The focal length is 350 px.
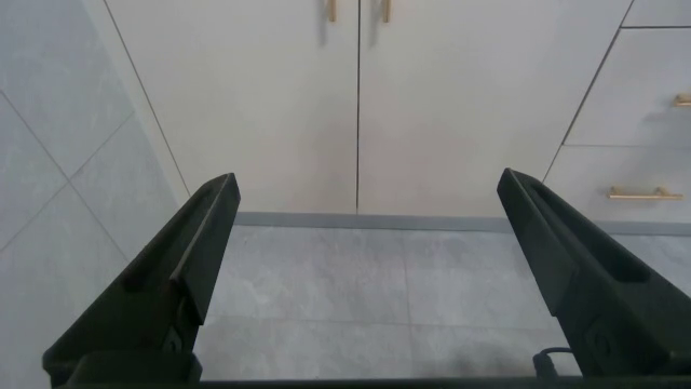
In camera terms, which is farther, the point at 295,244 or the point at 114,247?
the point at 295,244

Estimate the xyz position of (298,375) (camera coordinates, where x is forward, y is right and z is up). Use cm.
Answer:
(73.6, -9.5, -37.7)

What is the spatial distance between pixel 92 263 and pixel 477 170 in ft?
2.534

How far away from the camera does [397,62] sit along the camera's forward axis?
609 millimetres

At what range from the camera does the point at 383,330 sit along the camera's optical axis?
803mm

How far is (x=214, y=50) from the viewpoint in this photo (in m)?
0.605

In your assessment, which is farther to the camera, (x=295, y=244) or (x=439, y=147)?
(x=295, y=244)

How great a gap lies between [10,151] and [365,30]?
1.730 ft

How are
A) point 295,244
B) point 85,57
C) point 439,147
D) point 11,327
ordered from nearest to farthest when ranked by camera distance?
point 11,327
point 85,57
point 439,147
point 295,244

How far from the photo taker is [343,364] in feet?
2.466

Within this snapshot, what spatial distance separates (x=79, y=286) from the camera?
0.549 metres

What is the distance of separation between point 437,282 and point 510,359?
0.748 ft

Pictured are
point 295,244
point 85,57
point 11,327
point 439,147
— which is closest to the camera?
point 11,327

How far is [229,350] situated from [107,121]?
0.532 m

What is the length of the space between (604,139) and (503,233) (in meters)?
0.354

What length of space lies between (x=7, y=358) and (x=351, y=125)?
0.626m

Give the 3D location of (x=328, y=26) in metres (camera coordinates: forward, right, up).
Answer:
(0.571, -0.023, 0.285)

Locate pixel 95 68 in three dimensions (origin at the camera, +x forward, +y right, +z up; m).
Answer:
(0.579, -0.418, 0.220)

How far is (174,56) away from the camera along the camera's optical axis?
2.015 ft

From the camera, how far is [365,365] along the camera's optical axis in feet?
2.456

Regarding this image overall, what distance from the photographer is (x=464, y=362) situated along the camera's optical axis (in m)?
0.750

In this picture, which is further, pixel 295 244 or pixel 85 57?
pixel 295 244

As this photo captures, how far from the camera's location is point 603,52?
1.918 feet
